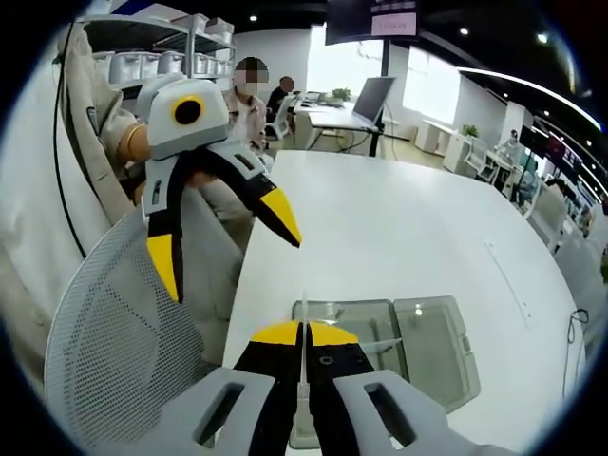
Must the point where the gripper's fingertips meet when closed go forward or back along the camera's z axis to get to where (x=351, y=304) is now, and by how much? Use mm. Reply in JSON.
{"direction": "forward", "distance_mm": 86}

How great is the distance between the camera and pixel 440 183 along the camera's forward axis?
0.607 metres

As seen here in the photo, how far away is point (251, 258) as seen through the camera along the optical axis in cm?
31.2

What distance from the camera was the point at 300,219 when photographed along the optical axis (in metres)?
0.393

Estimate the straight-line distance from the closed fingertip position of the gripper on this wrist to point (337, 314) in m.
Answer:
0.113

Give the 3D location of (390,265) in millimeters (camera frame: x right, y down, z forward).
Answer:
(145, 56, 313)

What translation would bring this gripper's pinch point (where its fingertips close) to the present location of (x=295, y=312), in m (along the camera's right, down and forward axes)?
(-0.013, 0.022, 0.076)

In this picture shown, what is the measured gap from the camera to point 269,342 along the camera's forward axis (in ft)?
0.261

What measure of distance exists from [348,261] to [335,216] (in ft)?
0.401

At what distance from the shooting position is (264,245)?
1.101 feet

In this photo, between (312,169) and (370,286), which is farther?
(312,169)

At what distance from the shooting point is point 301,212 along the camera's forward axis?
16.23 inches

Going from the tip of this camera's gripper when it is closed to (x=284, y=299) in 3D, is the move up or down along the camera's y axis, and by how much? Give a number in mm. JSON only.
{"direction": "down", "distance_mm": 29}

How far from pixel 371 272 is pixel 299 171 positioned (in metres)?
0.376

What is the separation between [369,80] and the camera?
29.59 inches

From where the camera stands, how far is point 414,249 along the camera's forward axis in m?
0.344

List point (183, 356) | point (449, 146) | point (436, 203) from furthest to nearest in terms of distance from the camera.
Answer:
point (449, 146)
point (436, 203)
point (183, 356)

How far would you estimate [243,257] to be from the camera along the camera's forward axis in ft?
1.064

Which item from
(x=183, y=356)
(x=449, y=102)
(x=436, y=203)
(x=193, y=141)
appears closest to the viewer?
(x=193, y=141)

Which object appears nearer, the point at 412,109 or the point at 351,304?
the point at 351,304

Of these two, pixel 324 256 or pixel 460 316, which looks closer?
pixel 460 316

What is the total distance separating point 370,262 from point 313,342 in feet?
0.843

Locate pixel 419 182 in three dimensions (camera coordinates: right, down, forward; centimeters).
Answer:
(38.6, -16.7, 58.5)

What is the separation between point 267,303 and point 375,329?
0.147m

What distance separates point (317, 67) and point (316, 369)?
4997mm

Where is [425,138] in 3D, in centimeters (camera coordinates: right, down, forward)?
(264.7, -207.4, 349.3)

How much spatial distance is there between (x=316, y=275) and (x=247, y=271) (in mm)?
105
